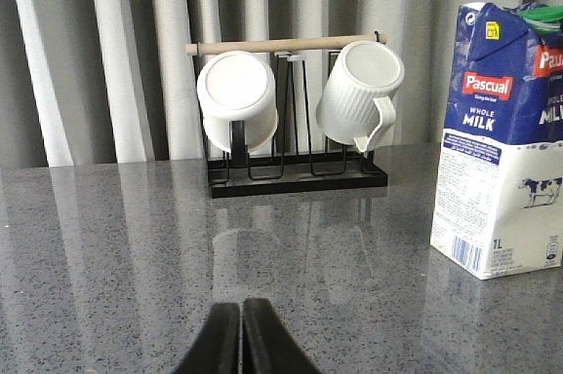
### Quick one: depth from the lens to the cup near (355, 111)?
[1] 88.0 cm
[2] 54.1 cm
2

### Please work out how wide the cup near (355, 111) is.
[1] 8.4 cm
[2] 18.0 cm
1

